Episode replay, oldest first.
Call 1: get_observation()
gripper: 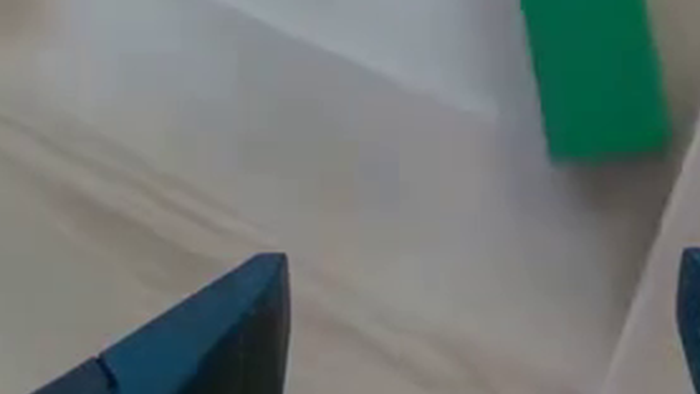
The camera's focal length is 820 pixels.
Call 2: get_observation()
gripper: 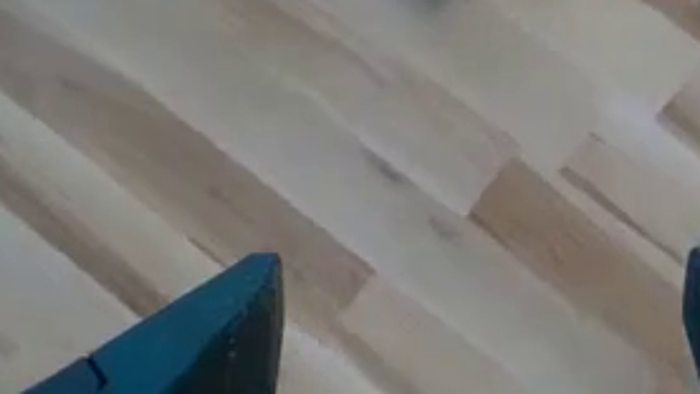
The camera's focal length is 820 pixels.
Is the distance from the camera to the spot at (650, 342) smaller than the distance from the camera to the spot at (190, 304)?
No.
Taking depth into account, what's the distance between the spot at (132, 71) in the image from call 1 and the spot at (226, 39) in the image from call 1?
3.1 centimetres or so.
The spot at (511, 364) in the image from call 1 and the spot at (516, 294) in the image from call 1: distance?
They're about 1.6 centimetres apart.
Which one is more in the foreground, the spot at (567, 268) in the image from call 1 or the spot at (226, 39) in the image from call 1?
The spot at (567, 268) in the image from call 1 is closer to the camera.
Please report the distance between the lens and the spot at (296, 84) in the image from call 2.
Looks like 40.1 centimetres.
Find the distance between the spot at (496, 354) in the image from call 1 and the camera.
About 18.8 centimetres.
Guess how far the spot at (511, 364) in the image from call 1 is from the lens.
Around 18.7 centimetres.
